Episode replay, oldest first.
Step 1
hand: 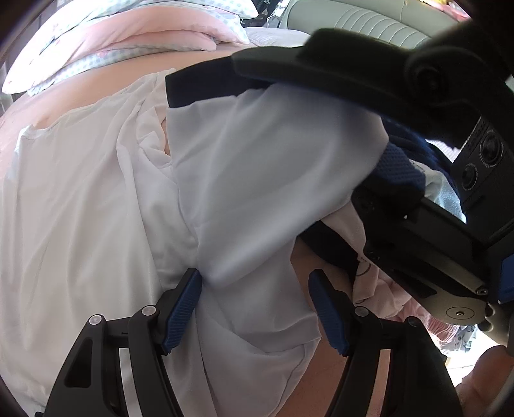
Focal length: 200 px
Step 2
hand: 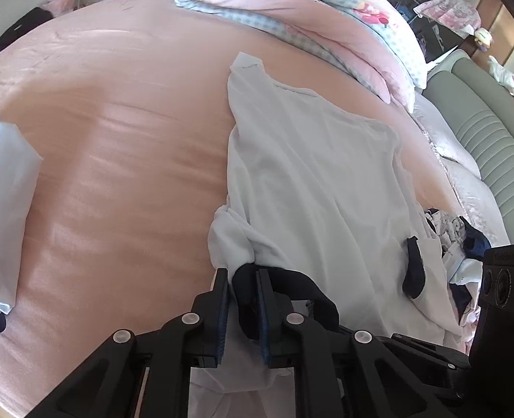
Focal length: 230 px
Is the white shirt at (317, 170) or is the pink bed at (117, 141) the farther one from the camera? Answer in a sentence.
The white shirt is further.
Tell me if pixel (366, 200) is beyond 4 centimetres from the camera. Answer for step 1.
Yep.
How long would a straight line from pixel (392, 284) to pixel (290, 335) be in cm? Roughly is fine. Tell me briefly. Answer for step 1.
Around 8 centimetres.
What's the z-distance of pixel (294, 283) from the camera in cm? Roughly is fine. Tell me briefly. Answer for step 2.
Approximately 12 centimetres.
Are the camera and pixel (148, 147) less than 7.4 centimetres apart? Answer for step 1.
Nope.
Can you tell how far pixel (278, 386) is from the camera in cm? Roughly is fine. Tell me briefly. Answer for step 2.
11 centimetres.
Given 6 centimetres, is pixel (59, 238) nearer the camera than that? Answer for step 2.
Nope.
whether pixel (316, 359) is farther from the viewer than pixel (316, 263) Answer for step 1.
Nope.
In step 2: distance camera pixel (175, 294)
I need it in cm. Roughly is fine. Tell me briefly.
13 centimetres, roughly.
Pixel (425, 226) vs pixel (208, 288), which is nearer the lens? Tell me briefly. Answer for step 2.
Looks like pixel (208, 288).
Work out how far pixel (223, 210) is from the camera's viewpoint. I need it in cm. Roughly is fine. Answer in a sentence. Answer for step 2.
It's 15 centimetres away.
